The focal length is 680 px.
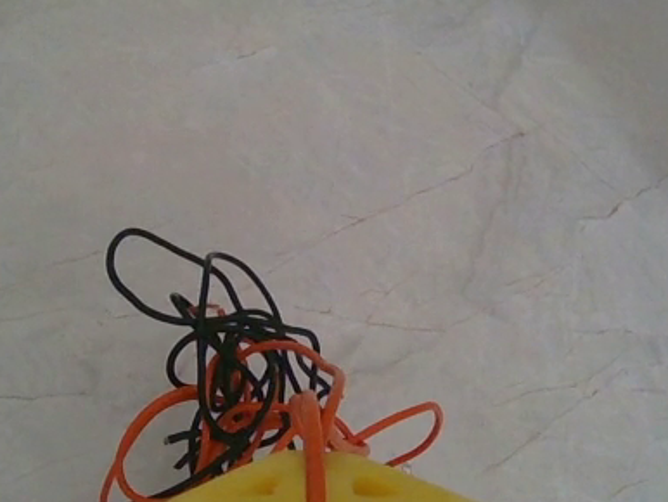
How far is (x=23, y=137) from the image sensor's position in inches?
8.69

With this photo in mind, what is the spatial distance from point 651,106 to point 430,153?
0.139 metres

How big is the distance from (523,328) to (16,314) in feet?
0.588

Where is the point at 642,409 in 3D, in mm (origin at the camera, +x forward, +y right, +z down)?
(269, 120, 62)

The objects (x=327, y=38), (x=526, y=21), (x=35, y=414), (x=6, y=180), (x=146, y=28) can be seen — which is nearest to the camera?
(x=35, y=414)

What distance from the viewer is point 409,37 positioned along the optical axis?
0.300m

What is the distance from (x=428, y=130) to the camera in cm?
28.4

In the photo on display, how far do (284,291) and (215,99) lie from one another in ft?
0.257

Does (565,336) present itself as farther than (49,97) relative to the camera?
Yes

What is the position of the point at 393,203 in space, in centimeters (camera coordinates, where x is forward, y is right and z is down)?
(26.4, 2.3, -1.9)

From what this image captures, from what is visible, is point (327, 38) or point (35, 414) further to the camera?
point (327, 38)

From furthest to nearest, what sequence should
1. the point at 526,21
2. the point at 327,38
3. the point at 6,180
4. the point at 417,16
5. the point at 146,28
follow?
the point at 526,21
the point at 417,16
the point at 327,38
the point at 146,28
the point at 6,180

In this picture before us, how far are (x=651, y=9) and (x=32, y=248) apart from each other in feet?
1.126

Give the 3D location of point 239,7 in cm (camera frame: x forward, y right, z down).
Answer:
(27.3, -3.8, -9.9)

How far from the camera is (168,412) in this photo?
0.205 m

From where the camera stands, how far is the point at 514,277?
0.271 metres

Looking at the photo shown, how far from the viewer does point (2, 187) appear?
0.212 meters

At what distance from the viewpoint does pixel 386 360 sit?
23.8cm

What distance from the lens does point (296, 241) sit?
243 mm

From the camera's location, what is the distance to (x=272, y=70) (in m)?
0.267

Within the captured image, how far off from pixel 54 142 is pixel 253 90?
7.7 centimetres

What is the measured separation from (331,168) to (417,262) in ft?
0.158

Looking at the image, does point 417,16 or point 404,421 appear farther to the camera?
point 417,16
